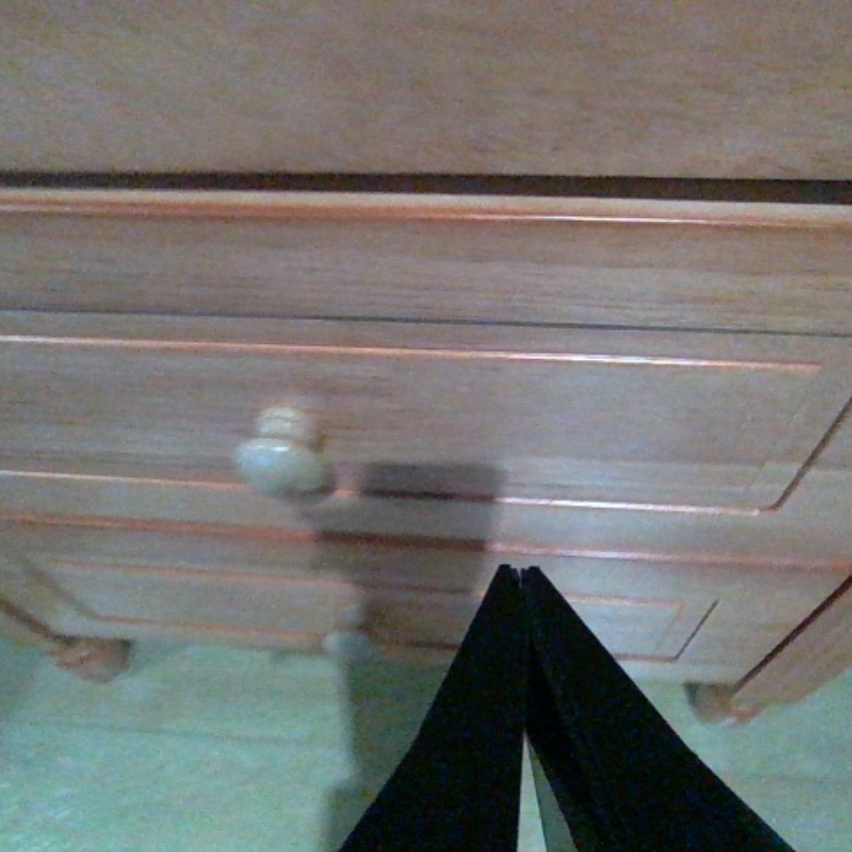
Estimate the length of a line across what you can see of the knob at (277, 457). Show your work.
True size: about 2.3 cm
Edges: (239, 470), (319, 444)
Size in pixels = sqrt((319 - 239)^2 + (470 - 444)^2) = 84 px
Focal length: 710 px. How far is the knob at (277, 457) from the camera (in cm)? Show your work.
Depth = focal length * true size / size in pixels = 710 * 2.3 / 84 = 19.4 cm
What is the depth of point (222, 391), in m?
0.18
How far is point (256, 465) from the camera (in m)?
0.19
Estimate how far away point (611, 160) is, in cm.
12.5
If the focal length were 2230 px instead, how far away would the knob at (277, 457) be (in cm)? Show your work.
Depth = focal length * true size / size in pixels = 2230 * 2.3 / 84 = 61.1 cm
